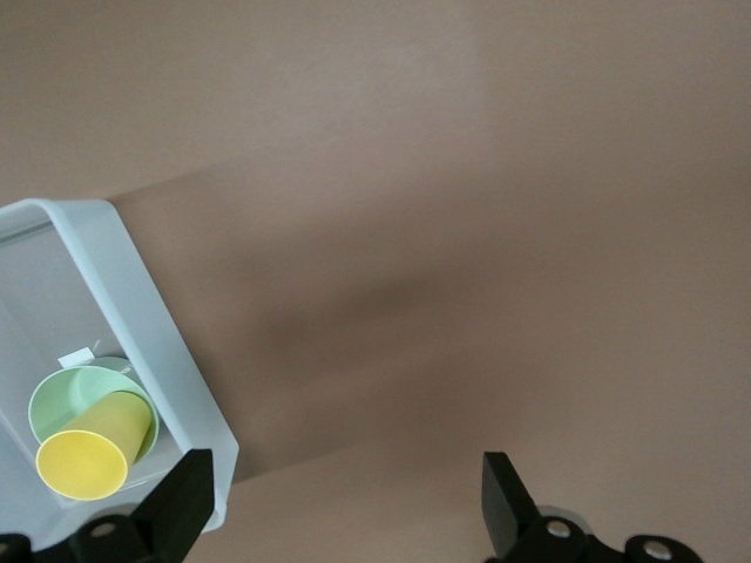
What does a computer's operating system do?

It manages the computer's hardware and lets other programs run on it.

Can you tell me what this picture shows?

A pale bin holding a yellow cup and a light green round container sits on a plain brownish surface, with two dark gripper fingers at the bottom edge.

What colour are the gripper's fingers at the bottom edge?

Black

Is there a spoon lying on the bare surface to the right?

No, there is no spoon on that surface.

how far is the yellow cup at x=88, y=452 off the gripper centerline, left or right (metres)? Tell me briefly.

0.231 m to the left, roughly.

